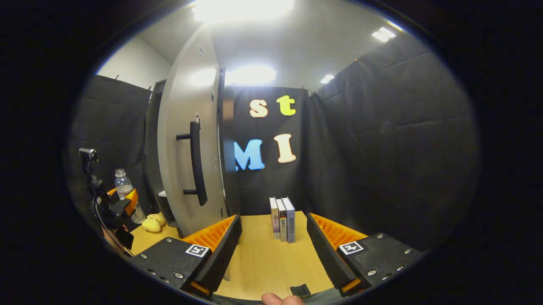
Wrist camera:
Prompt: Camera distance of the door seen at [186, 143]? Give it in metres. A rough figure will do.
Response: The camera is separated from the door seen at [186, 143] by 0.20 metres.

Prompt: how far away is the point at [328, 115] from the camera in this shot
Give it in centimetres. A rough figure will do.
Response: The point at [328, 115] is at a depth of 101 centimetres.

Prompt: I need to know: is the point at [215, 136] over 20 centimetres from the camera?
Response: yes

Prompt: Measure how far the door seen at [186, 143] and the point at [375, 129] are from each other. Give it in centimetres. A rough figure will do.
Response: A string stretched from the door seen at [186, 143] to the point at [375, 129] would measure 85 centimetres.

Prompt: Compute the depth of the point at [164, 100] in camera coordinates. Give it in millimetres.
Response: Relative to the camera, the point at [164, 100] sits at a depth of 123 millimetres.

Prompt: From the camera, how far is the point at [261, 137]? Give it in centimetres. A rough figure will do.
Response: The camera sees the point at [261, 137] at a depth of 117 centimetres.

